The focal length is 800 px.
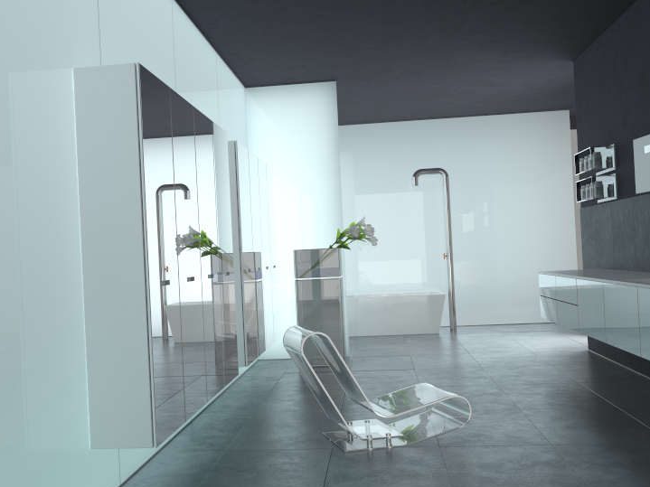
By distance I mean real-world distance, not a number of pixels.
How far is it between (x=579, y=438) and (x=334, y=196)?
18.8 feet

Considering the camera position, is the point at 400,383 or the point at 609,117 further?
the point at 609,117

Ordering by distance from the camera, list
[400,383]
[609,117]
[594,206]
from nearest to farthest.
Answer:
[400,383] → [609,117] → [594,206]

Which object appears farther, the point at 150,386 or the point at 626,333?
the point at 626,333

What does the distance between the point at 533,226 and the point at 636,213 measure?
6.16 metres

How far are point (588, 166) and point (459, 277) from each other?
5.34 meters

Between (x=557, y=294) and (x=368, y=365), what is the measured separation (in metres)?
2.49

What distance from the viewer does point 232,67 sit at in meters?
9.89

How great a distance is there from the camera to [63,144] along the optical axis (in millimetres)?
4384

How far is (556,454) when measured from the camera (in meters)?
5.50

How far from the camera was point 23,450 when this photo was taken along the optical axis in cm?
369

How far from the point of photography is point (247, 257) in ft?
26.5

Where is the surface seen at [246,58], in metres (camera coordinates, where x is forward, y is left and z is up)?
(9.48, 0.94, 2.20)

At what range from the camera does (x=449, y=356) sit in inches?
418

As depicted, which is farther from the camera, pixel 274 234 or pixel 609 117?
pixel 274 234

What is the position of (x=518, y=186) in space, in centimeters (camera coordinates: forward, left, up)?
(1460, -345, 102)

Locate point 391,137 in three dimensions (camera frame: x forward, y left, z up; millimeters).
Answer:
(14755, -1213, 1930)

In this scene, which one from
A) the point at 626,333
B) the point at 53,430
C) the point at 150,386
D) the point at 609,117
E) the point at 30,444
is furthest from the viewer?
the point at 609,117

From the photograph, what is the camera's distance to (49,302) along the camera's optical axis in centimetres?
408

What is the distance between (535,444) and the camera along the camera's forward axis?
19.0 ft

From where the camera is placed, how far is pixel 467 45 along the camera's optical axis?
9558 millimetres

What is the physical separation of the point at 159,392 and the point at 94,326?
541mm

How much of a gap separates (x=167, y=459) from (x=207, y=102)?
4.11m
